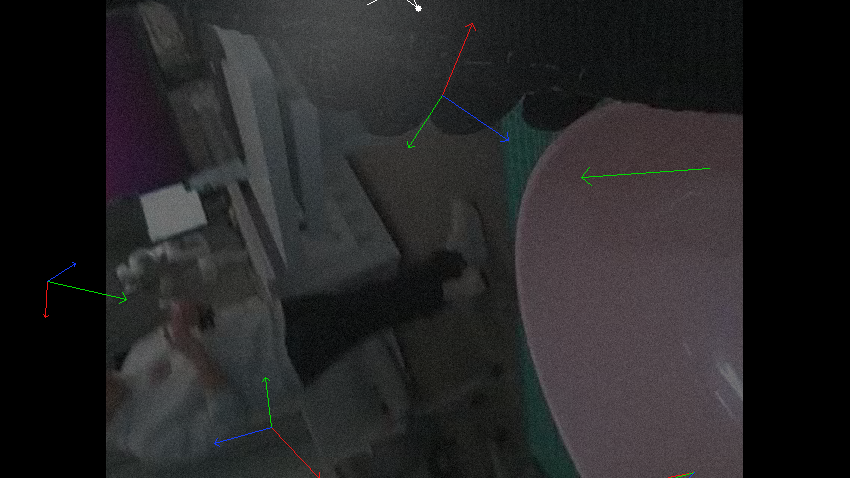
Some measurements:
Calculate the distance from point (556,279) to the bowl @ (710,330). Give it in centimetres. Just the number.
6.1

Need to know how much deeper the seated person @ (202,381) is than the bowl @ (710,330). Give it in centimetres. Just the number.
153.1

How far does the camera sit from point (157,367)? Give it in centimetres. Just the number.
182.9

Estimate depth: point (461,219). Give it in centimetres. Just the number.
223.7

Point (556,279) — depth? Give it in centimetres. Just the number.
22.6

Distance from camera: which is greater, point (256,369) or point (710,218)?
point (256,369)

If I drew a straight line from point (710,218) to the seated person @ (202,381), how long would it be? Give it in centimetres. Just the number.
177.5

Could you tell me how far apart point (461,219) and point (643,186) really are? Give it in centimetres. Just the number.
203.8

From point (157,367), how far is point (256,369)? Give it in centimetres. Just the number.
29.5

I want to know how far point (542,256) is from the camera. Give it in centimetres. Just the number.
21.9

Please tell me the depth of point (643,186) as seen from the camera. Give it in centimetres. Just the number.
20.1

